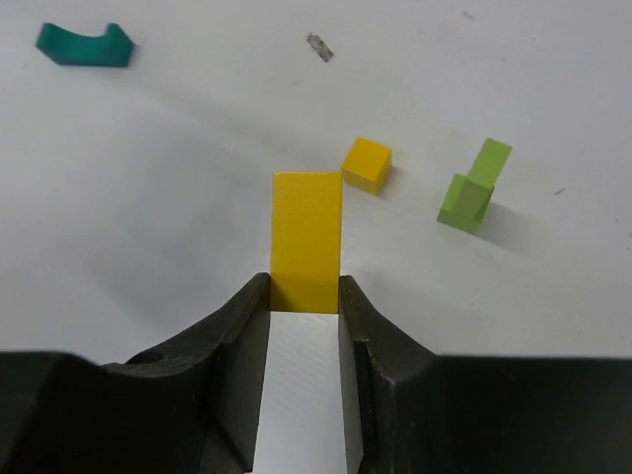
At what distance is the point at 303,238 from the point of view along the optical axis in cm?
14.3

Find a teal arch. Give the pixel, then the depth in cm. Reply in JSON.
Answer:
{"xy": [85, 45], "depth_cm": 34.5}

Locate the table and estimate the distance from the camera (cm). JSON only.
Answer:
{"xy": [165, 214], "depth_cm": 30.5}

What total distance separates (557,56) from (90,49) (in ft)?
1.208

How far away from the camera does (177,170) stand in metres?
0.313

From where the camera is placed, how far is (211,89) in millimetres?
328

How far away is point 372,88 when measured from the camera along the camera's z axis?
0.302 m

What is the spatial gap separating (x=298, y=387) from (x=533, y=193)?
19.4cm

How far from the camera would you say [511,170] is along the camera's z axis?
267 mm

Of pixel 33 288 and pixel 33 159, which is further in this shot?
pixel 33 159

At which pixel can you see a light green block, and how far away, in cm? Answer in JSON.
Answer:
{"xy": [475, 185], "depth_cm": 19.7}

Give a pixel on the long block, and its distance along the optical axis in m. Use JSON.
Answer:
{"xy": [306, 240], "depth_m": 0.143}

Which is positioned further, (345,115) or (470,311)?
(345,115)

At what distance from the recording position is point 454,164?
275 millimetres

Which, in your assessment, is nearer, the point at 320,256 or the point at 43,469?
the point at 43,469

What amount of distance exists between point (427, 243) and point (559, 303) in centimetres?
8.4

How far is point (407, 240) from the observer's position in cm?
26.7

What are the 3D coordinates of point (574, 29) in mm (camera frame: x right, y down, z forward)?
(185, -149, 285)

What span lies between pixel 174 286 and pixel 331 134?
0.513ft

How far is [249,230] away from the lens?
0.949 feet

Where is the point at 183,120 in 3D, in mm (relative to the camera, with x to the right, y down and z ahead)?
(-106, -94, 325)

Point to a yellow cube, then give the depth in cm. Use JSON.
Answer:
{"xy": [366, 164], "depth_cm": 26.0}
